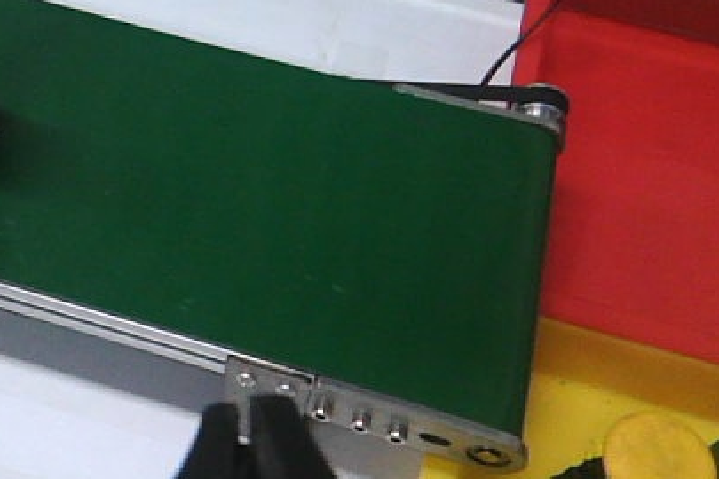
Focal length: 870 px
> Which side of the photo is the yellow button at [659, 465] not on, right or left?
Left
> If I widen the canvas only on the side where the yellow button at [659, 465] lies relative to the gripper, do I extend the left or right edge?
Right
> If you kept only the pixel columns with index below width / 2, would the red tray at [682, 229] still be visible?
No
